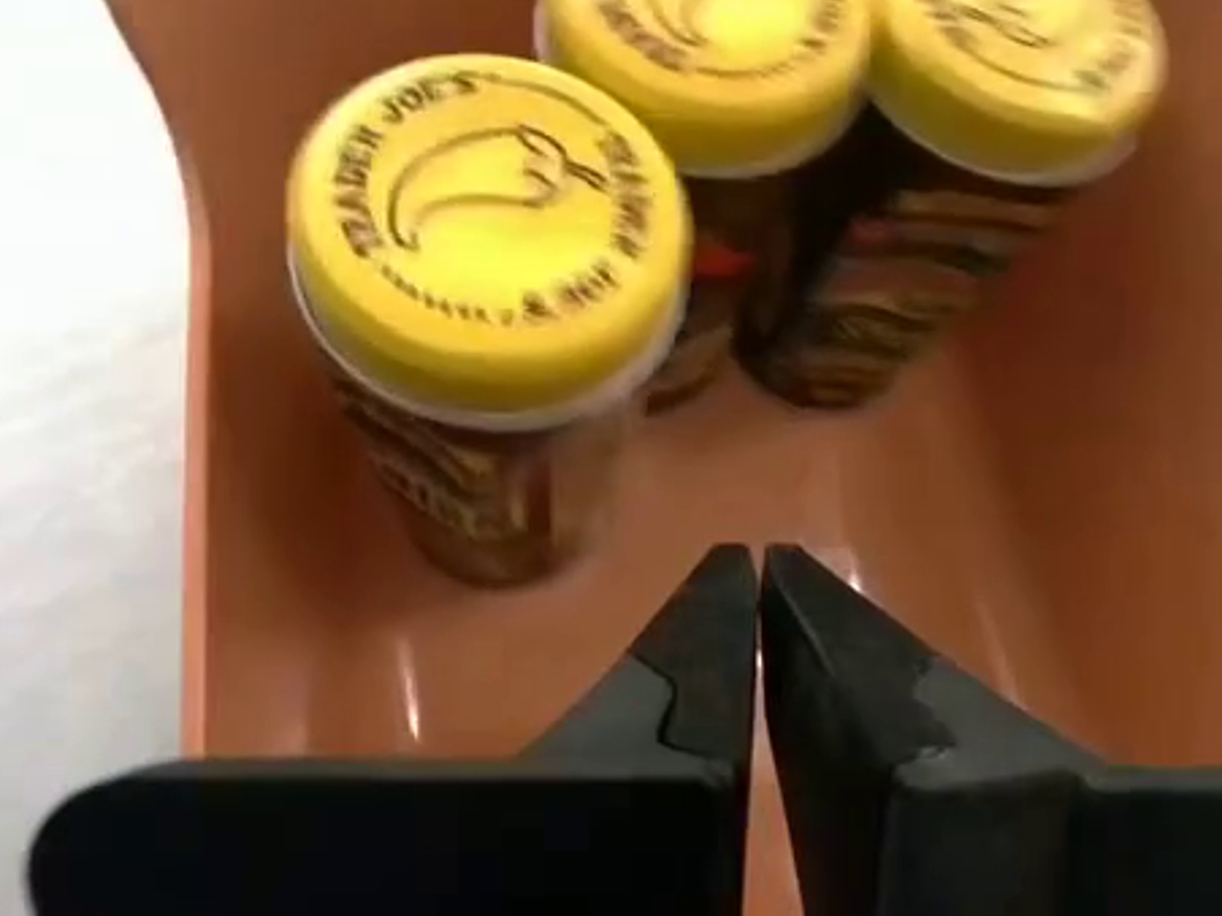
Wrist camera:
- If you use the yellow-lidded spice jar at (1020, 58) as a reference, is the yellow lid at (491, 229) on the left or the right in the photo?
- left
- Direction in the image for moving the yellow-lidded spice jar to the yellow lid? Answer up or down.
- down
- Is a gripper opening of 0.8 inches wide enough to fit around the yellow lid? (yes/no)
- no
